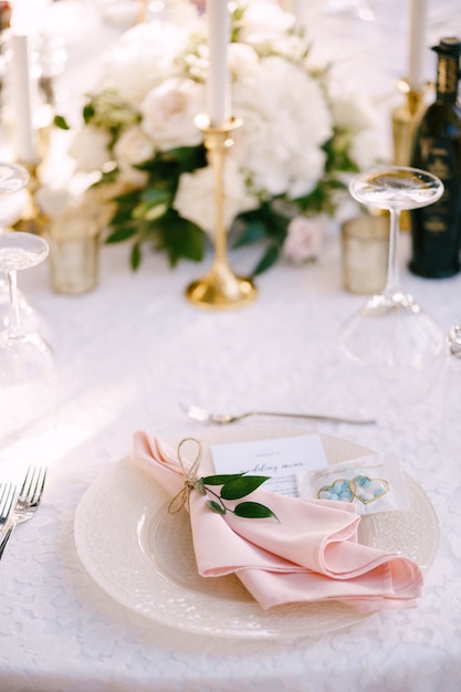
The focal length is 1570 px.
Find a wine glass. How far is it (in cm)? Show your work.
Location: (393, 312)
Opposite edges: (390, 402), (395, 166)
Apparent size = √((395 - 390)² + (402 - 166)²) = 236 px
Actual size ≈ 24.1 cm
Distance = focal length × actual size / apparent size = 1570 × 24.1 / 236 = 160.3 cm
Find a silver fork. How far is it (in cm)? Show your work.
Location: (230, 418)
Opposite edges: (181, 407), (374, 420)
Apparent size = √((374 - 181)² + (420 - 407)²) = 193 px
Actual size ≈ 19.0 cm
Distance = focal length × actual size / apparent size = 1570 × 19.0 / 193 = 154.6 cm
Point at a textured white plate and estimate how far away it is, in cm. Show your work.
Location: (167, 549)
Opposite edges: (77, 549), (432, 553)
Apparent size = √((432 - 77)² + (553 - 549)²) = 355 px
Actual size ≈ 30.2 cm
Distance = focal length × actual size / apparent size = 1570 × 30.2 / 355 = 133.6 cm
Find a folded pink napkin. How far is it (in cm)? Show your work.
Location: (287, 545)
Opposite edges: (133, 459), (414, 600)
Apparent size = √((414 - 133)² + (600 - 459)²) = 314 px
Actual size ≈ 26.1 cm
Distance = focal length × actual size / apparent size = 1570 × 26.1 / 314 = 130.5 cm
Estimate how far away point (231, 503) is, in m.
1.368
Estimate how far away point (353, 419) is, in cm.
154.5
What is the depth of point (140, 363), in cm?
166.5
